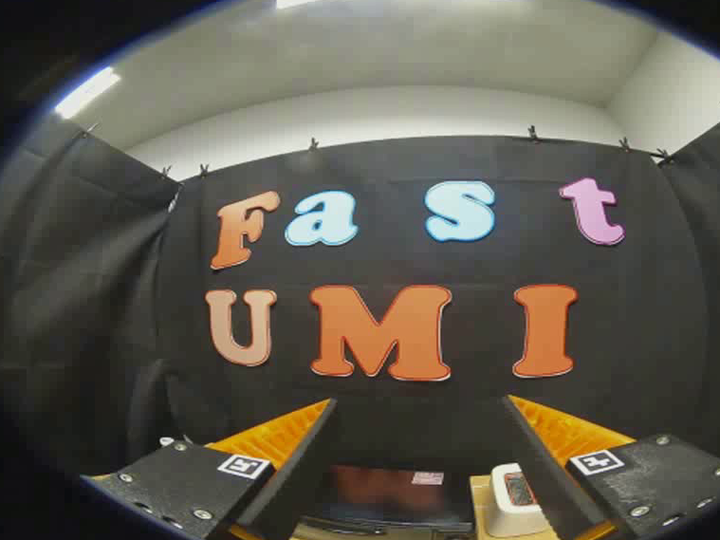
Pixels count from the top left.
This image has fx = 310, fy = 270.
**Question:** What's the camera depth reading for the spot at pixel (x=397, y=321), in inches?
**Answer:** approximately 31.9 inches

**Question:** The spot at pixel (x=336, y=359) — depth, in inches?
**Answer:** approximately 32.8 inches

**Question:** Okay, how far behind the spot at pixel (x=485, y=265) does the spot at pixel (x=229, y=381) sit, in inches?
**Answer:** approximately 5.7 inches

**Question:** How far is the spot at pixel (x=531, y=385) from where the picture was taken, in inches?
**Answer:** approximately 26.0 inches

